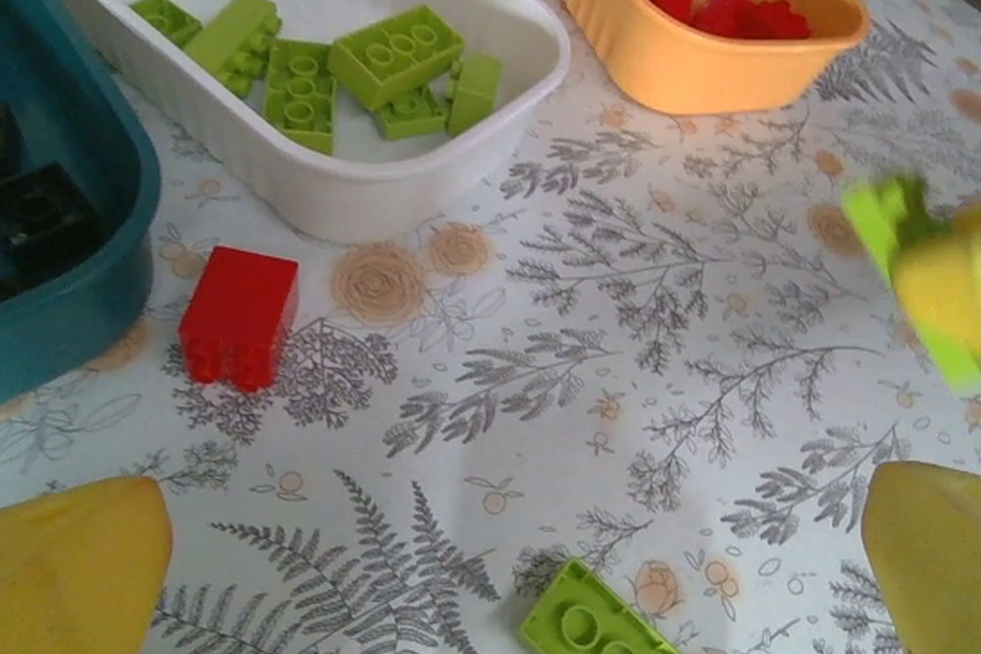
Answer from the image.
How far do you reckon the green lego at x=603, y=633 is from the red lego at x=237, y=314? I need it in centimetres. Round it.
17 centimetres
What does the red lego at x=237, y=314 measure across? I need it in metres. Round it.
0.03 metres
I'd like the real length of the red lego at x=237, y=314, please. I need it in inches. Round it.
2 inches
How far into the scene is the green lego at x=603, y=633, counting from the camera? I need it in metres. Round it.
0.23 metres
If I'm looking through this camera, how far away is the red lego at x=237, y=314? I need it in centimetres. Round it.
24 centimetres
